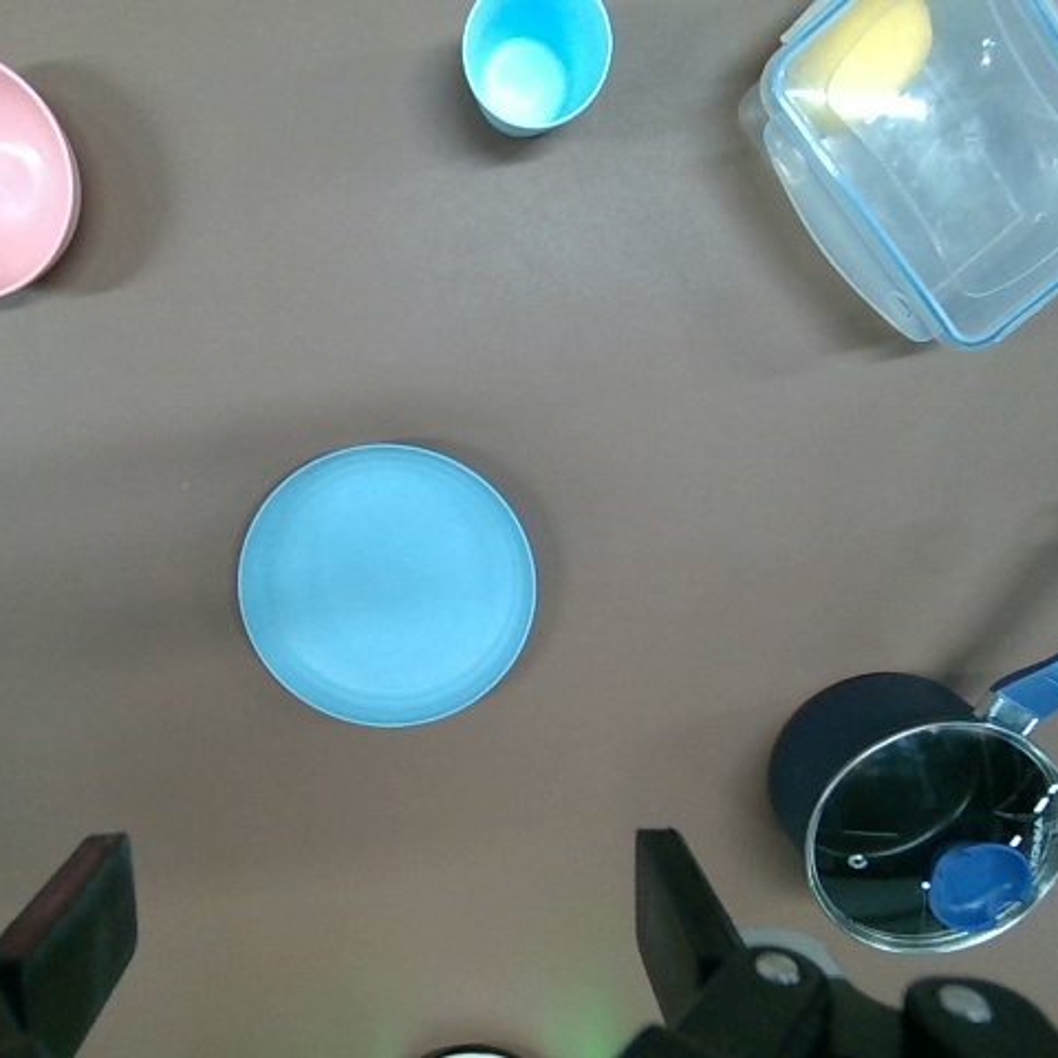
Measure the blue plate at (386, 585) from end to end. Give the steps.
Physical size ≈ 20.4 cm
Edges: (236, 585), (536, 585)
Size in pixels = 536 - 236 = 300 px
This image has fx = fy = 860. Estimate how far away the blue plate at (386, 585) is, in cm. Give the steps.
Distance = focal length × physical size / size in pixels = 860 × 20.4 / 300 = 58.5 cm
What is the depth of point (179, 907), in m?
0.663
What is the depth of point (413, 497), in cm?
57.7
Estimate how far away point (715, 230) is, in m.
0.533
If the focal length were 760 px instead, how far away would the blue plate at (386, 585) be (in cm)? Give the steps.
Distance = focal length × physical size / size in pixels = 760 × 20.4 / 300 = 51.7 cm
